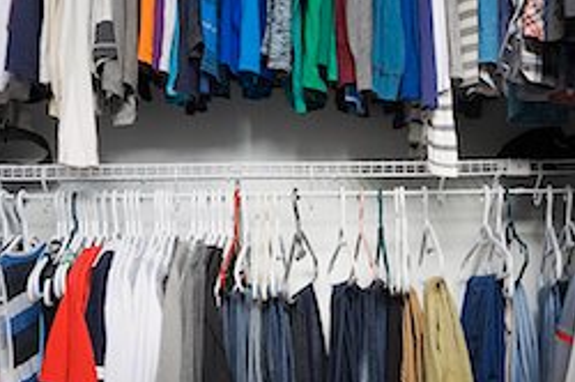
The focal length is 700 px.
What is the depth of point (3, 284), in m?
1.326
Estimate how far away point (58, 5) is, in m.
1.284
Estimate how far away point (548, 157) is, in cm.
147.6
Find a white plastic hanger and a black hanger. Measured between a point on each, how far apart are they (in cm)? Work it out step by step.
White plastic hanger: at (550, 240), depth ≈ 143.5 cm
Black hanger: at (516, 238), depth ≈ 150.4 cm
Gap in the image plane ≈ 5.0 cm
Depth gap = 150.4 − 143.5 = 6.9 cm
Distance = √(gap in the image plane² + depth gap²) = √(5.0² + 6.9²) = 8.5 cm
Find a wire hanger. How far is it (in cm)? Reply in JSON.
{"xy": [300, 245], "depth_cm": 146.8}
